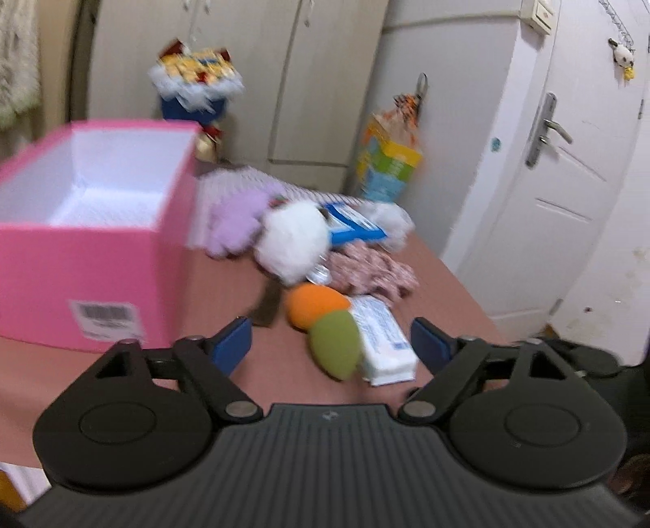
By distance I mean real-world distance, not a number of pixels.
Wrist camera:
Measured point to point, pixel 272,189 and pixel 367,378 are 243 mm apart.
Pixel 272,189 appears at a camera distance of 360 mm.
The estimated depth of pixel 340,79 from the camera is 1044 mm.
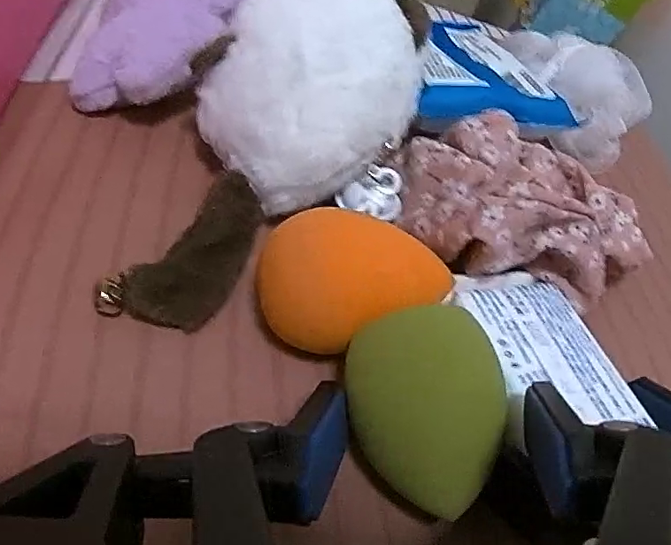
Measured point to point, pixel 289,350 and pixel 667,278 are 184 mm apart.
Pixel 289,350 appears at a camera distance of 187 mm.
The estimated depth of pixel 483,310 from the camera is 182 mm.
